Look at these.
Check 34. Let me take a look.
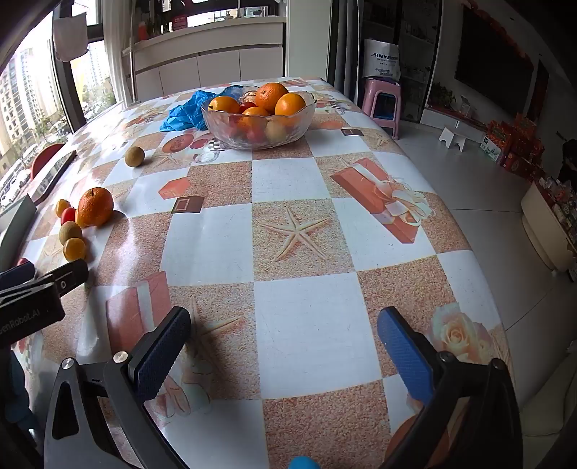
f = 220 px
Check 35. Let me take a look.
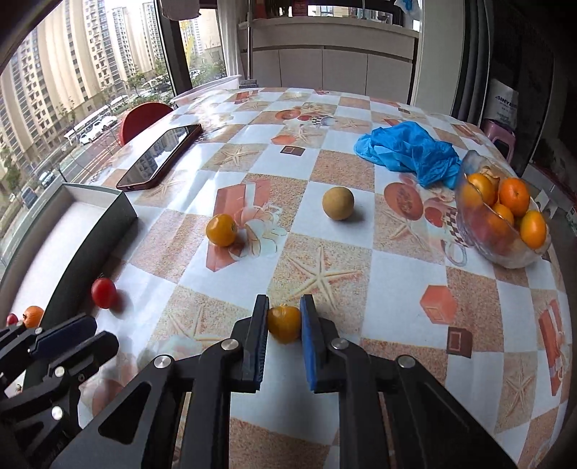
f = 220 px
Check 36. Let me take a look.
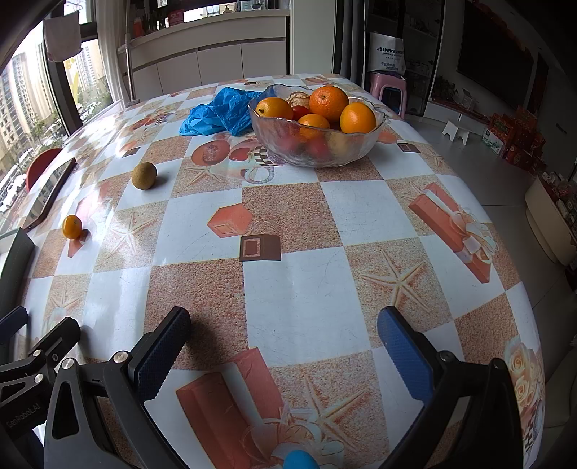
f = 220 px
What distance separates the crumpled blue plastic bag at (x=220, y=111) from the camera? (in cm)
around 21.2 cm

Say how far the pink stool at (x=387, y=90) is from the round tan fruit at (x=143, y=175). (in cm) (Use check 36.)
around 167.6 cm

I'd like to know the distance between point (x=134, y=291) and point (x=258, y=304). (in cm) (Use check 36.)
around 8.4 cm

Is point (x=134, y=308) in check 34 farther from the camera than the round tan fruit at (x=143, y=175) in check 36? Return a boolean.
false

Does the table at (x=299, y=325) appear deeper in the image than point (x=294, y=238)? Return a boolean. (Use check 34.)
false

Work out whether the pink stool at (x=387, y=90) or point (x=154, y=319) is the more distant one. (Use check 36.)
the pink stool at (x=387, y=90)

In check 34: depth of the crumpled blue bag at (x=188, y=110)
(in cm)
around 24.5 cm

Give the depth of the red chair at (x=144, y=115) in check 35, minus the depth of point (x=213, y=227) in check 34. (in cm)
54.2 cm

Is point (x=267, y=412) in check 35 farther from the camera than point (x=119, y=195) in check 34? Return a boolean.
false

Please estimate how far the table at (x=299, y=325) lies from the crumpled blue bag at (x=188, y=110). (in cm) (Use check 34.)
around 30.0 cm

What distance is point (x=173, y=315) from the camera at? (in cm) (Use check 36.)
around 9.4 cm

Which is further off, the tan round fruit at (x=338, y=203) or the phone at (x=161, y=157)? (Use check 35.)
the phone

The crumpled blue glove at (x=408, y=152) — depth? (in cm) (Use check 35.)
around 19.3 cm

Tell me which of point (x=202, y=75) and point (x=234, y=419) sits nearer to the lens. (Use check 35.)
point (x=234, y=419)

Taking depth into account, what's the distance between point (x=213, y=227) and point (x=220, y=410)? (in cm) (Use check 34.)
around 11.7 cm

